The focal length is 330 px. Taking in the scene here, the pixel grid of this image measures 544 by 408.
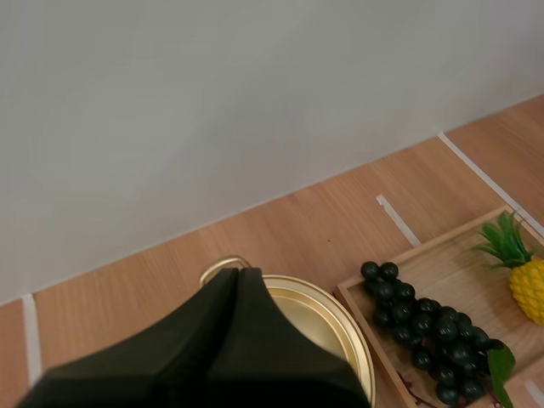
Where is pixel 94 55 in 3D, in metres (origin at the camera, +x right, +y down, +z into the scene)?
(-0.120, -0.096, 0.214)

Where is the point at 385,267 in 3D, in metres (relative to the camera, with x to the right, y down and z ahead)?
(0.118, 0.071, 0.363)

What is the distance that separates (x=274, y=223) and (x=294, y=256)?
5.3cm

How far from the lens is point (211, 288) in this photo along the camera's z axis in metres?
0.10

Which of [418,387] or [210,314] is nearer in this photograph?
[210,314]

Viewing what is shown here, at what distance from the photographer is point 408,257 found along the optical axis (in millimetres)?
388

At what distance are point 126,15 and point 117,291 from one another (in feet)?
0.99

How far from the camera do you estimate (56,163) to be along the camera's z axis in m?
0.27

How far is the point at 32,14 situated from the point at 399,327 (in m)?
0.37

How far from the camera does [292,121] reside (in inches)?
13.96

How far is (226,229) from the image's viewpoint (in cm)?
43.5

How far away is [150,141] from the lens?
0.953 ft

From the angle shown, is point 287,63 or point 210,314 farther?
point 287,63

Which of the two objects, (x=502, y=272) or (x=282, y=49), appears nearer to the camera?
(x=282, y=49)

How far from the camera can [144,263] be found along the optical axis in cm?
40.6

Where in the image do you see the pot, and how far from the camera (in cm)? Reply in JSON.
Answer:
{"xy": [340, 332], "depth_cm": 29.6}

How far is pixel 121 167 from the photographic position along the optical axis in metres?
0.30

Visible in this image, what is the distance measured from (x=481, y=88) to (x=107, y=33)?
0.50 metres
